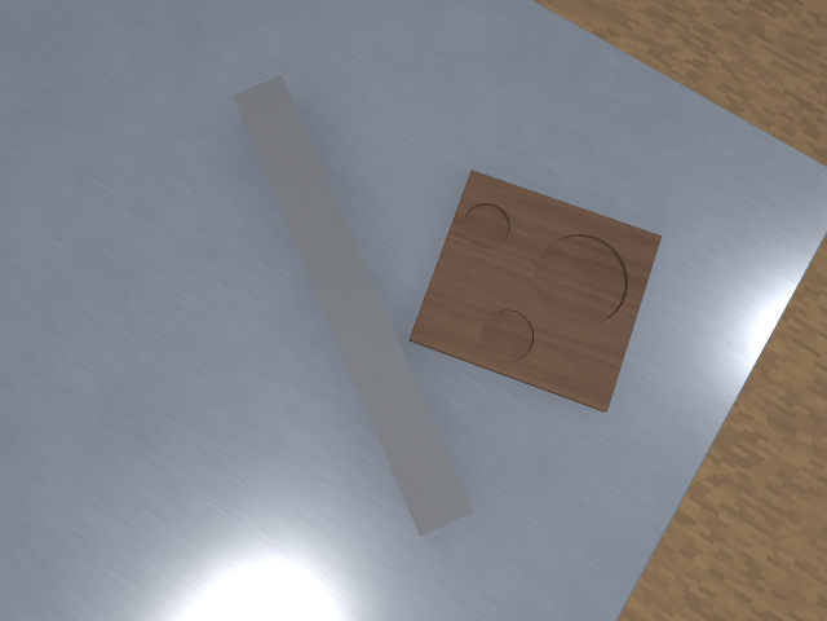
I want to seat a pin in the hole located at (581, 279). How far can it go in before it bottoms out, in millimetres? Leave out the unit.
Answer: 4
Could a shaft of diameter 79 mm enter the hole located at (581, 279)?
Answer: No.
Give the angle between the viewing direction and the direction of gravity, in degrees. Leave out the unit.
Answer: 8
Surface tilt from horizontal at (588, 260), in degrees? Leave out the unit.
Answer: 0
